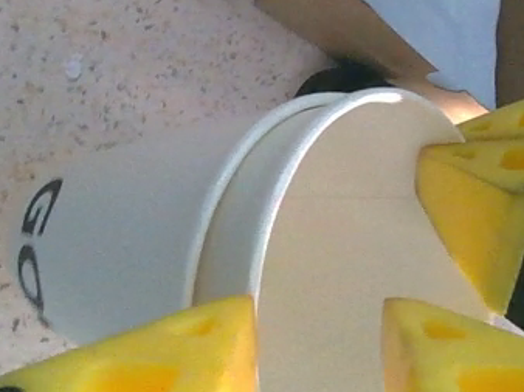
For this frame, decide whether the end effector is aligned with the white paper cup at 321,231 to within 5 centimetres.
Yes

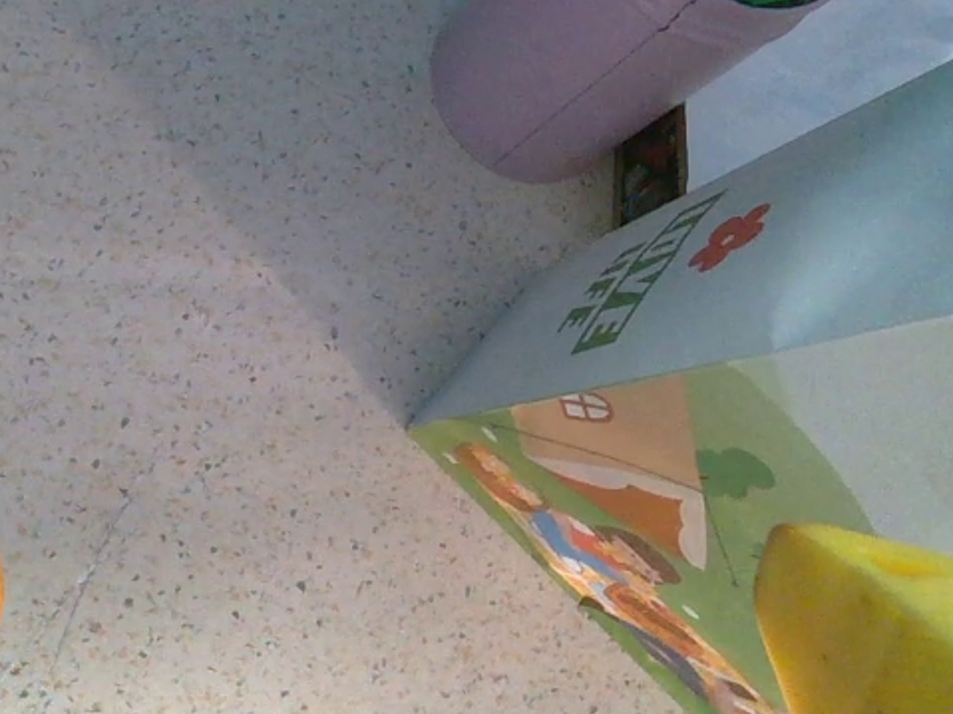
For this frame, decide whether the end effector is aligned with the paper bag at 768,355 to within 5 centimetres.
No

